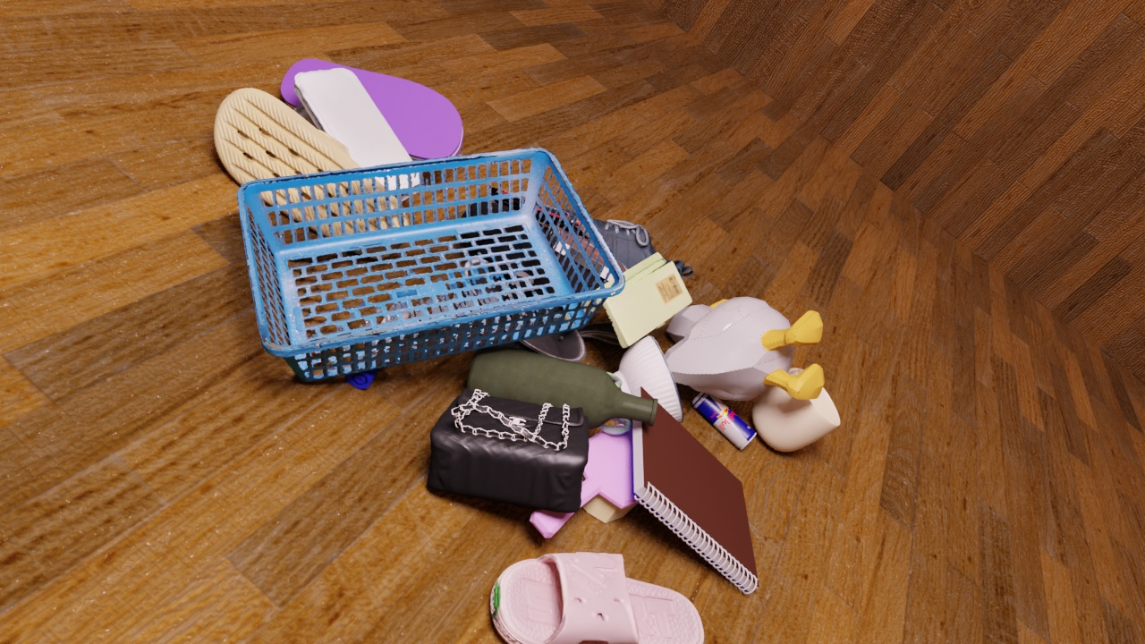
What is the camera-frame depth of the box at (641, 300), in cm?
108.9
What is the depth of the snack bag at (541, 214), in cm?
121.6
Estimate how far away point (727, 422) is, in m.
1.12
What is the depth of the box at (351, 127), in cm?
107.2
